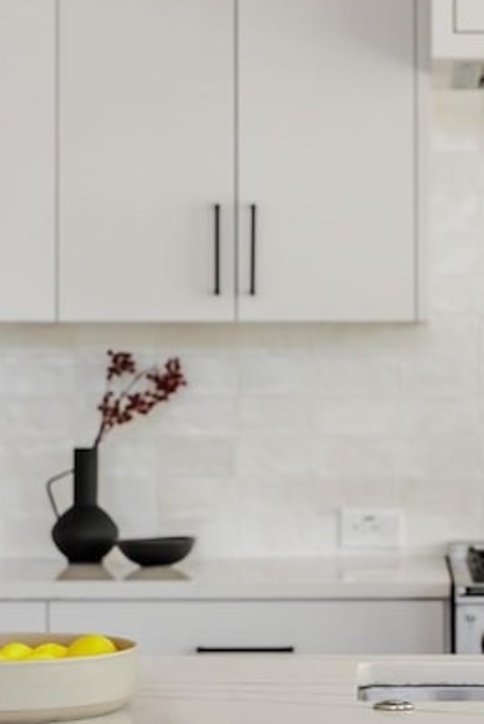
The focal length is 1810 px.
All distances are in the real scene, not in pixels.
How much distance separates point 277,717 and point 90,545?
1733mm

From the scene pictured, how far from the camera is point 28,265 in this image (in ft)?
11.8

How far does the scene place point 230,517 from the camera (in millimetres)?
3891

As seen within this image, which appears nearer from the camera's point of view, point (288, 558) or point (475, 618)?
point (475, 618)

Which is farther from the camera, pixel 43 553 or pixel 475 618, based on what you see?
pixel 43 553

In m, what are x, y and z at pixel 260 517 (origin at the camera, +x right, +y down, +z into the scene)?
(0.04, 0.34, 3.89)

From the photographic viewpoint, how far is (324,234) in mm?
3565

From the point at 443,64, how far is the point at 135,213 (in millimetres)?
673

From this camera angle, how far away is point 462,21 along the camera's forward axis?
342 centimetres

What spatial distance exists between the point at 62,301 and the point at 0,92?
0.43m

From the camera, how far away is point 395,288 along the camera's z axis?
3.55 m

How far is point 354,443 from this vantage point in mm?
3894

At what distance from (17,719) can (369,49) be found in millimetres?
1991

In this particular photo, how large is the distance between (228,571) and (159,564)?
139mm

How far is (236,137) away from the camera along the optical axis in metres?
3.57

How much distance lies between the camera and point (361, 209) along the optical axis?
3.56 metres

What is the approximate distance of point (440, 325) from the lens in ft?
12.8

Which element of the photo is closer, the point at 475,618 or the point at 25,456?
the point at 475,618

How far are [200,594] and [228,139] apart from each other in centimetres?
90

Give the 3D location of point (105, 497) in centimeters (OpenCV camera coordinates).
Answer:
(-29, 29, 391)

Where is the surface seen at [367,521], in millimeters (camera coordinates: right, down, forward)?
(269, 343, 3875)
